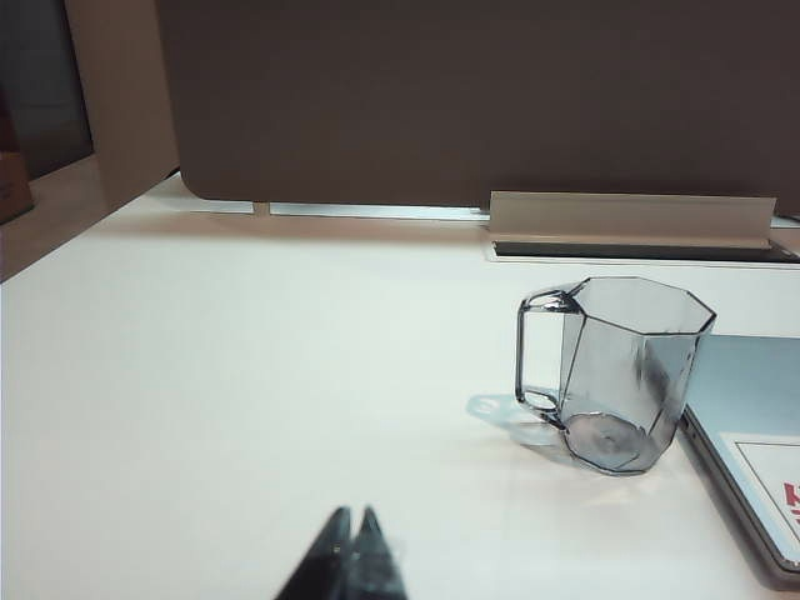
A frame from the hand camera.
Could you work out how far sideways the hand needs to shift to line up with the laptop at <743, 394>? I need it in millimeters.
235mm to the right
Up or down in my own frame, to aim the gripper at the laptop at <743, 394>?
down
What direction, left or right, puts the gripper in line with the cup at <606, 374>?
right
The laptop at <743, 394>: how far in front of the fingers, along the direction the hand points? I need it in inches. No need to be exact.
~10in
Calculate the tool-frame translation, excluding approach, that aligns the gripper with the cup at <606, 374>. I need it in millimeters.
118mm to the right, 111mm down
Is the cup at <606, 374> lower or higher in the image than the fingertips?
higher
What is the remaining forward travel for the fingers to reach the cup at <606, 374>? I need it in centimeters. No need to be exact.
~20cm
